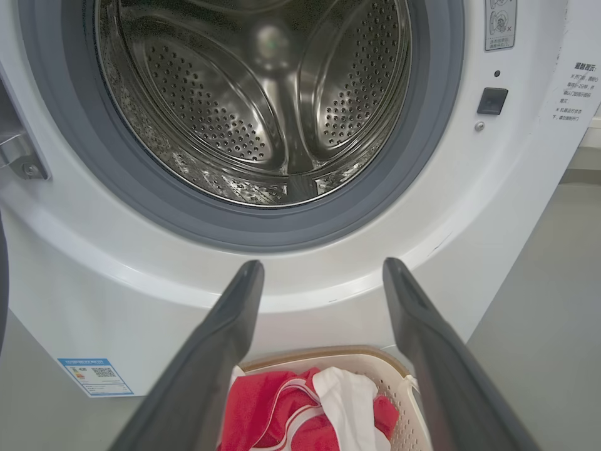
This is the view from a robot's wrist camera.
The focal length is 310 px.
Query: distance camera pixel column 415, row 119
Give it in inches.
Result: Looks like 10.0 inches.
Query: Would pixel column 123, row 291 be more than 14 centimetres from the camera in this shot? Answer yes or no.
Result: yes
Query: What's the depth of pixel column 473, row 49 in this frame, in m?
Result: Around 0.217 metres.
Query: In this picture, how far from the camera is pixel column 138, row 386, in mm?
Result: 471 millimetres from the camera.
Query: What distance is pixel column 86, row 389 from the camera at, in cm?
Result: Maybe 47.9 centimetres.
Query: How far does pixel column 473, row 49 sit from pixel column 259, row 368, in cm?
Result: I get 41.5 centimetres.
